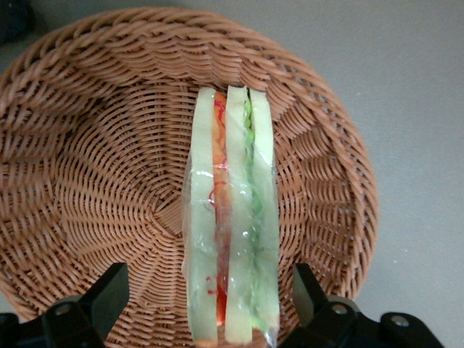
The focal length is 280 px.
> left/right distance from the fingertips to the basket at (97, 99)
Use centimetres.
To line the gripper up with the basket at (97, 99), it needs to move 9.4 cm to the left.
> Along the gripper's pointing direction, would the basket at (97, 99) lie beyond a 13 cm advance? Yes or no?
no
> How much lateral travel brings the tool tip in line with the sandwich at (233, 214)? Use centimetres.
The lateral move that lines the hand up with the sandwich at (233, 214) is 1.2 cm to the right.
